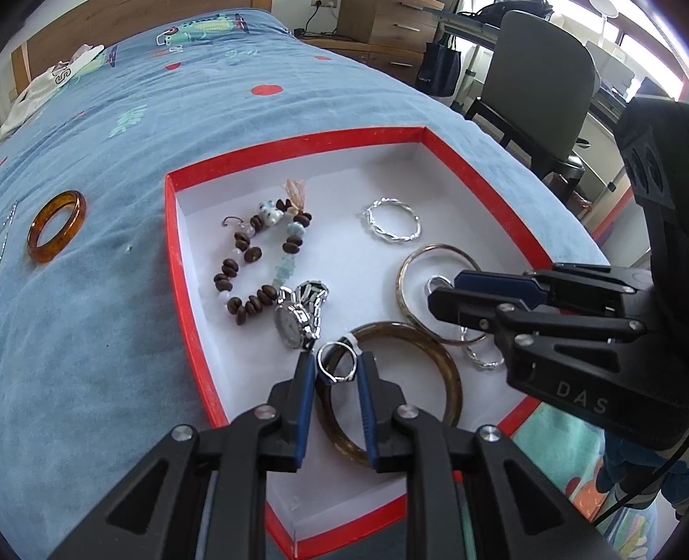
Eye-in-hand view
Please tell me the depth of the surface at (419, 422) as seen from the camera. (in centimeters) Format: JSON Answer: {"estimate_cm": 7.0}
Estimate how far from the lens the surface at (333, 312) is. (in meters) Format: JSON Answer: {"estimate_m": 0.144}
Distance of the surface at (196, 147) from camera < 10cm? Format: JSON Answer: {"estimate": false}
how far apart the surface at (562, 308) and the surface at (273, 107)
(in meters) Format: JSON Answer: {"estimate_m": 0.328}
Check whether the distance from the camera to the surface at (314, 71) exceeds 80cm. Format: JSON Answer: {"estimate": false}
